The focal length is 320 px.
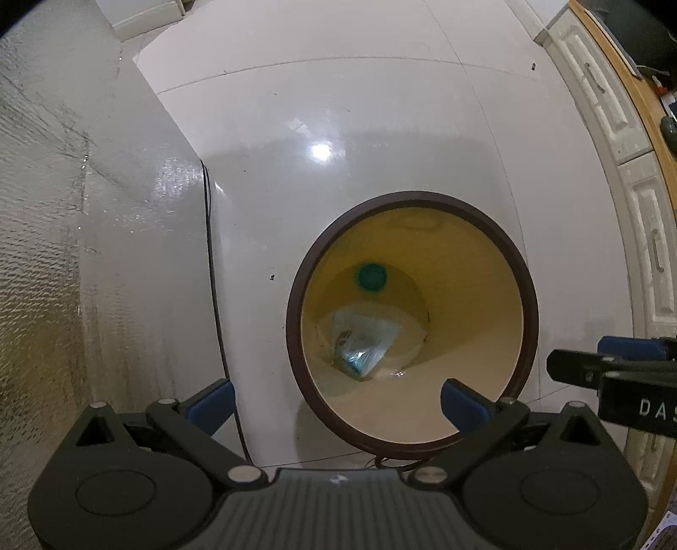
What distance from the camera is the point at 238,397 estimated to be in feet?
1.680

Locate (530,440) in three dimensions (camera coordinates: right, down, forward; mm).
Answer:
(60, 40, 79)

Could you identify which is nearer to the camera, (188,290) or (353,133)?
(188,290)

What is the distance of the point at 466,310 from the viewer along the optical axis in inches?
15.97

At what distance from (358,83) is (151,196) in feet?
1.643

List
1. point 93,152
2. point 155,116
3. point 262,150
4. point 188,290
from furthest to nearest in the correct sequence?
point 262,150, point 188,290, point 155,116, point 93,152

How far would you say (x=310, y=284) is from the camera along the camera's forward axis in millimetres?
278

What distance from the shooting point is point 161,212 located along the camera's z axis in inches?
11.51

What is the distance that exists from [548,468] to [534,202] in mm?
692

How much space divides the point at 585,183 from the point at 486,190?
35.4 cm

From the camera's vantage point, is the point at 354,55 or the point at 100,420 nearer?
the point at 100,420

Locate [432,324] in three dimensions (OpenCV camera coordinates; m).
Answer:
(0.162, 0.026, 0.529)

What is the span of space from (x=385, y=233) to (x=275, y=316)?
253mm

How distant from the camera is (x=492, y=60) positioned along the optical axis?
0.565 m

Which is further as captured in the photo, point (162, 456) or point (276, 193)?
point (276, 193)

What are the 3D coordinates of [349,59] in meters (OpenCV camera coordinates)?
(0.025, -0.551, 0.533)

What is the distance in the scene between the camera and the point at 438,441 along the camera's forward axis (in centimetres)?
28.2

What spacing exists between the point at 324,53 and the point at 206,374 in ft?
2.234

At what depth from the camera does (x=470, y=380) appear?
36.5cm

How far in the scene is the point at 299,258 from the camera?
523 mm

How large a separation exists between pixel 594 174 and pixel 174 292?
0.985 m

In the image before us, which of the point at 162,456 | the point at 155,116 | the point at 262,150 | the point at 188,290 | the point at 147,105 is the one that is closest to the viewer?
the point at 162,456

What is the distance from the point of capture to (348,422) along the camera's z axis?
27.4 cm
